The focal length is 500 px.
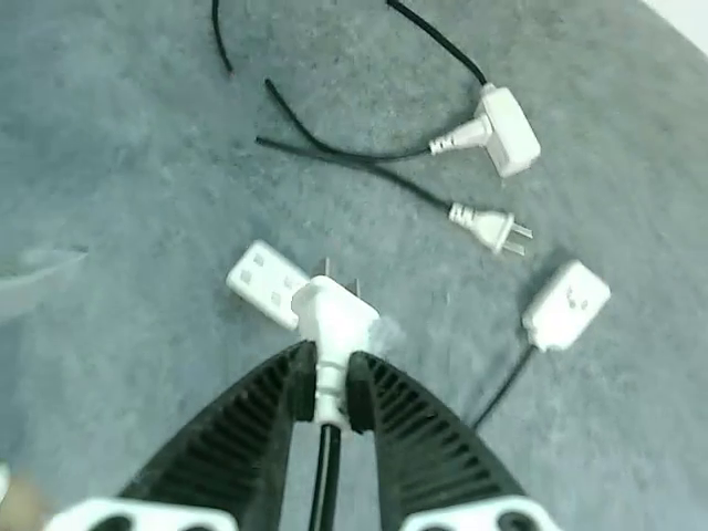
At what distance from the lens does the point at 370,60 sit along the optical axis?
1.095 ft

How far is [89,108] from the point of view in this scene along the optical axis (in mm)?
313

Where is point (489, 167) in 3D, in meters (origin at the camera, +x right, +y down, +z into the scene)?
(0.081, -0.065, 0.327)

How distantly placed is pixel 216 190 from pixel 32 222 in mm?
109

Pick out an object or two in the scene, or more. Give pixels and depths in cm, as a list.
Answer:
- white adapter block (506, 133): 30.3 cm
- loose plug (487, 227): 31.0 cm
- white two-prong plug (333, 315): 14.1 cm
- white outlet socket (257, 280): 28.2 cm

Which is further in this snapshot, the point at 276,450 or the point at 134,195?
the point at 134,195

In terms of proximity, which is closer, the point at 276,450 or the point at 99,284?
the point at 276,450

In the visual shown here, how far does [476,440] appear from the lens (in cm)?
9.2

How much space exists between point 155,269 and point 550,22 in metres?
0.310

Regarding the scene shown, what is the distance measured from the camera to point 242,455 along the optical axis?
8.9 centimetres

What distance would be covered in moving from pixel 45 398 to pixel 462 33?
1.135 feet

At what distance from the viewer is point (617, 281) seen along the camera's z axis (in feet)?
1.052

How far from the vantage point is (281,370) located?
0.116 meters

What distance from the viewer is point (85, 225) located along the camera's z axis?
0.300 metres

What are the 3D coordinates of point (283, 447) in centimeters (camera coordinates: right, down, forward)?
(-1.7, 3.6, 10.0)

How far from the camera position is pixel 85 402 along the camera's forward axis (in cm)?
28.5

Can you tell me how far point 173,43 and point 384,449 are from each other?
0.319 m

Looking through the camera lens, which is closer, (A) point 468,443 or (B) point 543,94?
(A) point 468,443
